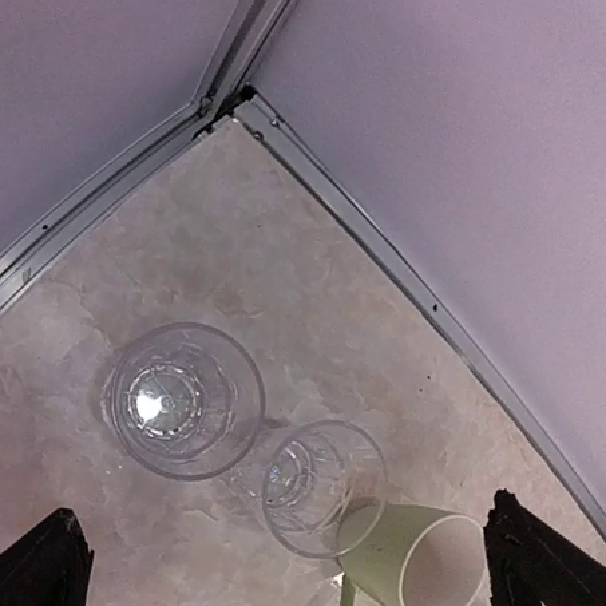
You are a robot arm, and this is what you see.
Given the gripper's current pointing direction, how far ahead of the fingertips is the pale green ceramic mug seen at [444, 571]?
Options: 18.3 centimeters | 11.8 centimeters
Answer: 11.8 centimeters
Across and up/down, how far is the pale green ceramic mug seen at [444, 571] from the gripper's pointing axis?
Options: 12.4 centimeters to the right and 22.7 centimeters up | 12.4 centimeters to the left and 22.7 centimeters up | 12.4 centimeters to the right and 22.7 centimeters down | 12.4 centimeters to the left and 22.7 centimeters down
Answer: 12.4 centimeters to the right and 22.7 centimeters down
